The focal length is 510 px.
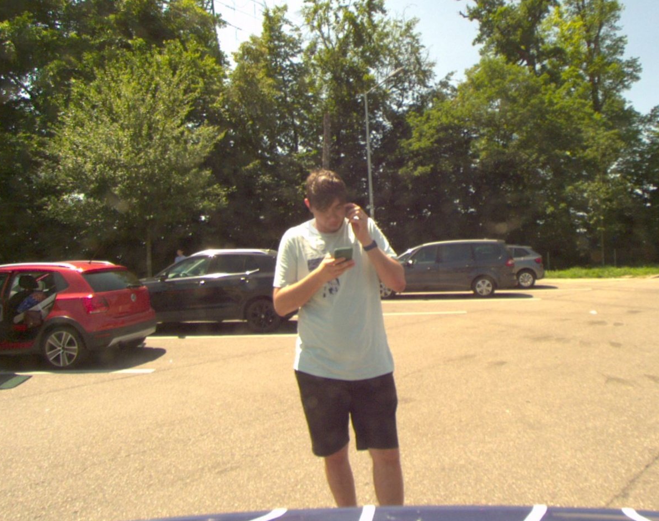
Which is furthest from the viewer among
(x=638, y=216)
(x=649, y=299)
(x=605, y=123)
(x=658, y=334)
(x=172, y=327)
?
(x=638, y=216)

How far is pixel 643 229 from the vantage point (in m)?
33.3

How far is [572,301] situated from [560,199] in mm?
16586

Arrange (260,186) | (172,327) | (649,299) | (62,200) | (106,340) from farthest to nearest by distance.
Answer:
(260,186), (62,200), (649,299), (172,327), (106,340)

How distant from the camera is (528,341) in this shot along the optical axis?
832cm

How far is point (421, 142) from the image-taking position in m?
26.9

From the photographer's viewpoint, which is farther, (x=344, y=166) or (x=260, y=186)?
(x=344, y=166)

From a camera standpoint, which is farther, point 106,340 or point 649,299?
point 649,299

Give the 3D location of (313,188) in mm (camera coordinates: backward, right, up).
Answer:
(-25142, -634, 3599)

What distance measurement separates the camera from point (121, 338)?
24.6 feet

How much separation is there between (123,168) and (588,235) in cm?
3052

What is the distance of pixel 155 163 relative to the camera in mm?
16173

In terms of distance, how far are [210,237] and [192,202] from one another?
240 inches

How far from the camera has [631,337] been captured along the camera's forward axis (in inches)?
324

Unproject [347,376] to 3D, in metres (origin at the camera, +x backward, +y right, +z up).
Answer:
(-2.24, 0.09, -0.51)

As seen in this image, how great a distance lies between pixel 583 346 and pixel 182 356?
21.4ft

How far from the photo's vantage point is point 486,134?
28.1 metres

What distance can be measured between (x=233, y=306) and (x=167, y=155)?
10.3 meters

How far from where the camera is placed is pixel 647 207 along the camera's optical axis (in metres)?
33.7

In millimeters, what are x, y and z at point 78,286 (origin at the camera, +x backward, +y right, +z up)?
(-7414, -3470, -360)

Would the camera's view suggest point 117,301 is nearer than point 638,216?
Yes

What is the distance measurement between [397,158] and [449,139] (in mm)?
2967

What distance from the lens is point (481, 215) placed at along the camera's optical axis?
27.8 meters
